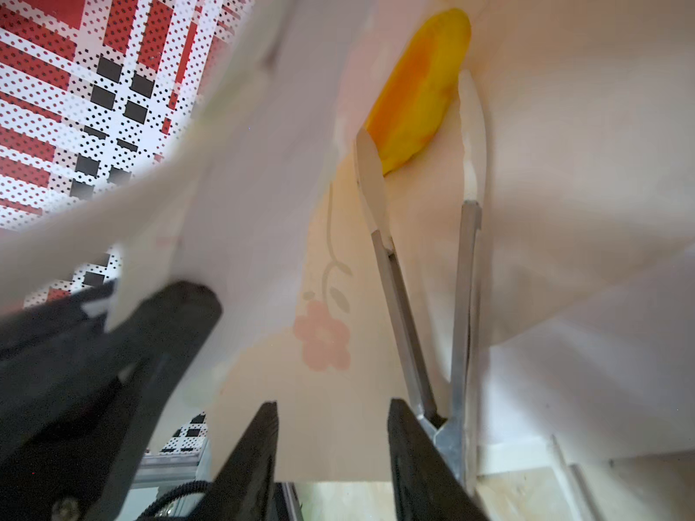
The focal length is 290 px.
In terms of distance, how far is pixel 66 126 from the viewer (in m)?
0.321

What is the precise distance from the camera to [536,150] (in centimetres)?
16.8

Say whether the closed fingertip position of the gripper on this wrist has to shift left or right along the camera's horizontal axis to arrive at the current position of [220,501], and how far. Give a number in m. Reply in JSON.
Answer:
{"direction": "left", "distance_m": 0.018}

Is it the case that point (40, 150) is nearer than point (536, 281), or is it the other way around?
point (536, 281)

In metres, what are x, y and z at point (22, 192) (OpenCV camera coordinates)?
(-0.391, -0.077, 0.323)

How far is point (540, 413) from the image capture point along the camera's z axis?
139 millimetres

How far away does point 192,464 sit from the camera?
1.810 feet

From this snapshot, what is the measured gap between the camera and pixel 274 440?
9.3 cm

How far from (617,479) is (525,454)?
0.032 metres

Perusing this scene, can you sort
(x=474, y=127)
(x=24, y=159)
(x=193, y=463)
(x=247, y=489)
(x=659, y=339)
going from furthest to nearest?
(x=193, y=463)
(x=24, y=159)
(x=474, y=127)
(x=659, y=339)
(x=247, y=489)

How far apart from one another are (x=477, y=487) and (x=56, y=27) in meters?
0.529

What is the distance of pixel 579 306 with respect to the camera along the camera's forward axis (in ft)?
0.446

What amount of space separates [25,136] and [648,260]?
0.538 meters

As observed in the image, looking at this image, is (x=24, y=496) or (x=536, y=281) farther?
(x=536, y=281)

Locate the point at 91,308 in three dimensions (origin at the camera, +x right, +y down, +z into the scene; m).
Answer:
(-0.054, 0.010, 0.058)

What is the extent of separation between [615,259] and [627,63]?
88 millimetres

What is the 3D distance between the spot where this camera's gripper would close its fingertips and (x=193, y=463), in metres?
0.630

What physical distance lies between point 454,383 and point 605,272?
89mm

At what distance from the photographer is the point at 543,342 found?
14.4 cm

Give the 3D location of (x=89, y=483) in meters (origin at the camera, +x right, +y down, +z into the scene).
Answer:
(-0.071, 0.057, 0.076)

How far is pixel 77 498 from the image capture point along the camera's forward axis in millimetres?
74

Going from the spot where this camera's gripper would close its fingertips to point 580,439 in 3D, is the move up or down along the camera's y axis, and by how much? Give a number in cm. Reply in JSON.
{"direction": "down", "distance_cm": 1.9}

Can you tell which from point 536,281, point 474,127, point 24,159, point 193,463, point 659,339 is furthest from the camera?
point 193,463

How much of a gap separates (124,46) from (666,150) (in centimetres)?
47.6

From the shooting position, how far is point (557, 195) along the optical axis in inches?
6.04

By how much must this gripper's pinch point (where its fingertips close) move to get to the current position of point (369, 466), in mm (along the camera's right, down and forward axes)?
(18, 53, 62)

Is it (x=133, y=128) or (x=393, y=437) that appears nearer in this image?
(x=393, y=437)
